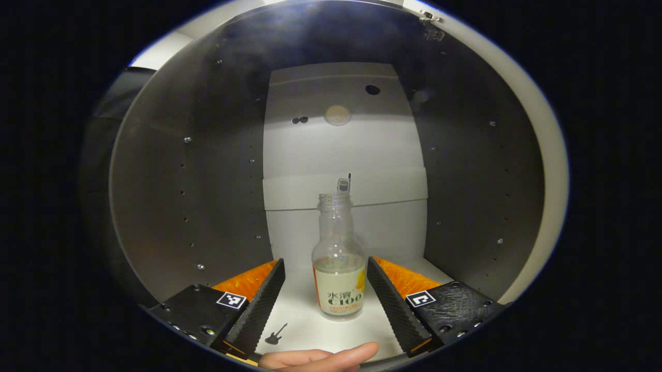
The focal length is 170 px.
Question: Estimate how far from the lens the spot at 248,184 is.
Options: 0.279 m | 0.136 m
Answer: 0.279 m

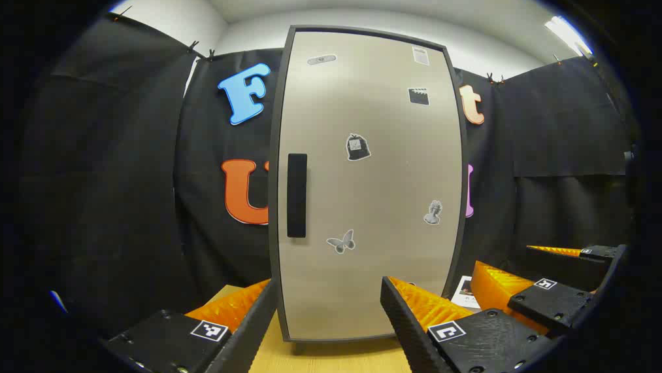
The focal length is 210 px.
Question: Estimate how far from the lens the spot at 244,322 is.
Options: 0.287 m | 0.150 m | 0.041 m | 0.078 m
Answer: 0.078 m

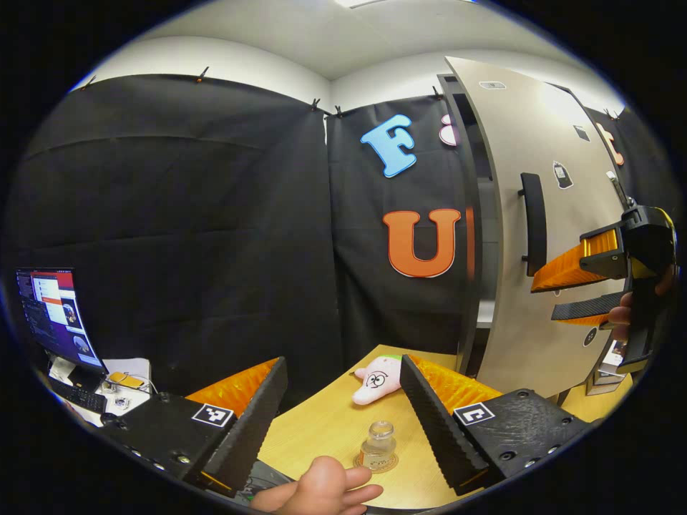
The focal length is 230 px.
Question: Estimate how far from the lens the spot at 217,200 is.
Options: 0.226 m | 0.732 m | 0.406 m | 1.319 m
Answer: 0.732 m

